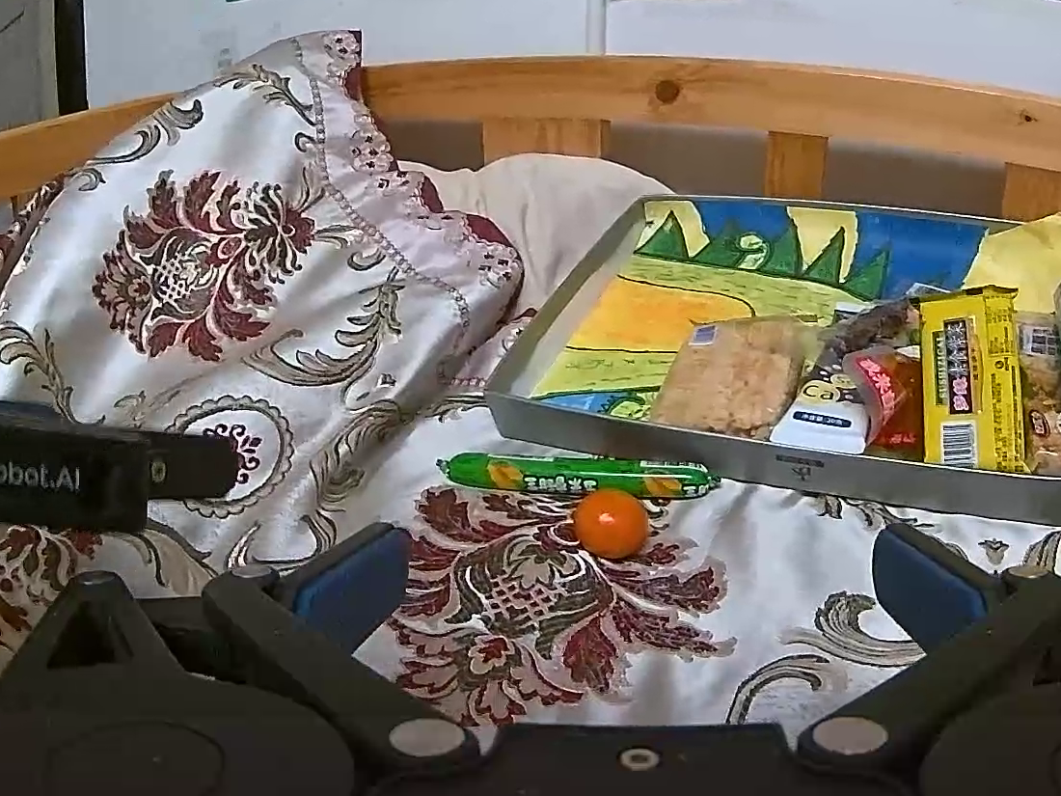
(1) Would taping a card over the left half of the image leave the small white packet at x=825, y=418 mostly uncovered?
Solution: yes
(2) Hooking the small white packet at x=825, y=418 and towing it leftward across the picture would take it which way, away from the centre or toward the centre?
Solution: toward the centre
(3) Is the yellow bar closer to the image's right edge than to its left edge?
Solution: yes
